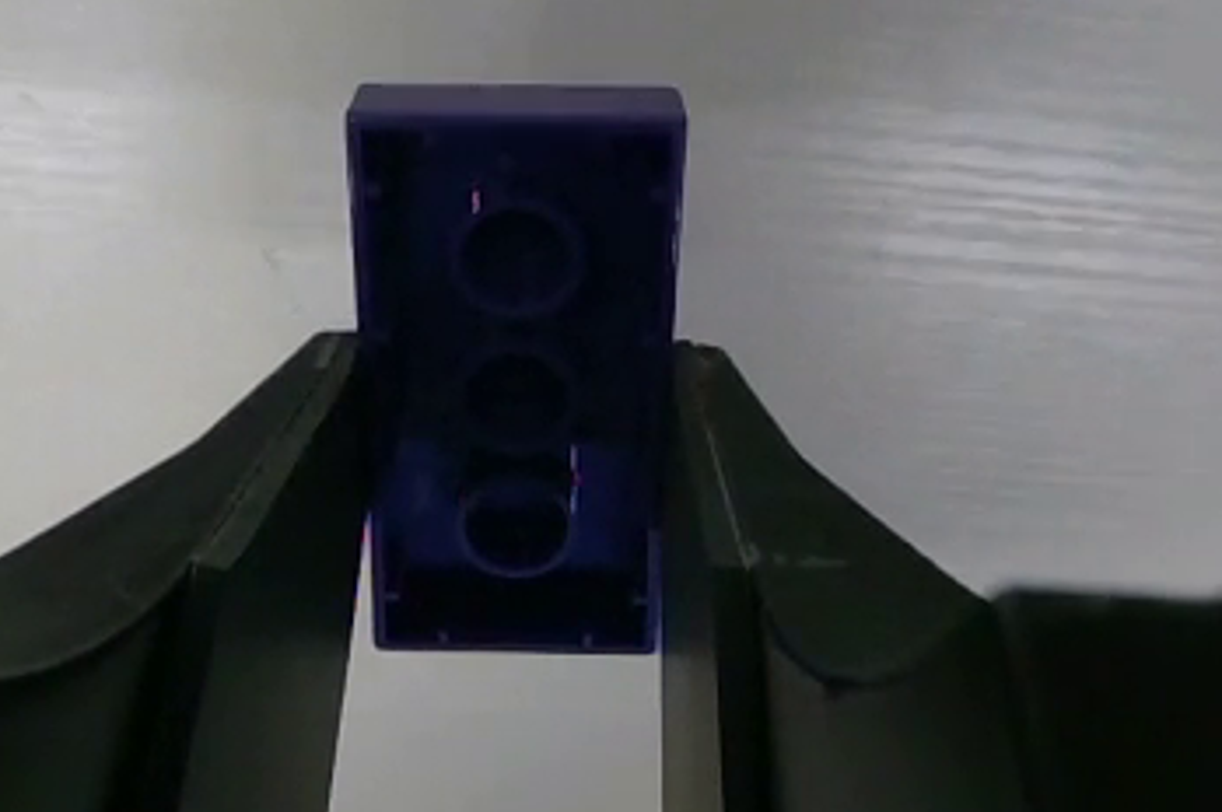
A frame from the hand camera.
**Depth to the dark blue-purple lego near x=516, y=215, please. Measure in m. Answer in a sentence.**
The dark blue-purple lego near x=516, y=215 sits 0.131 m from the camera.

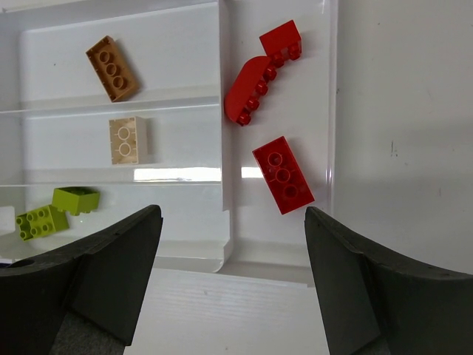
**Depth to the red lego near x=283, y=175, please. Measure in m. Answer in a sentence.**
The red lego near x=283, y=175 sits 0.260 m from the camera.

